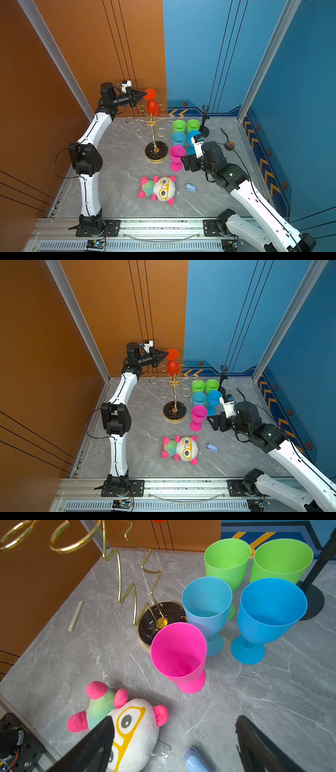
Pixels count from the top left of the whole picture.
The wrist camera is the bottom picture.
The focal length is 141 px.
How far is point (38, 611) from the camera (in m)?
0.593
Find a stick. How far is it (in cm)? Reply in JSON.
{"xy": [76, 615], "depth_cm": 54.4}
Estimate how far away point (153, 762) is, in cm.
29.4
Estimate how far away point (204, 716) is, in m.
0.308
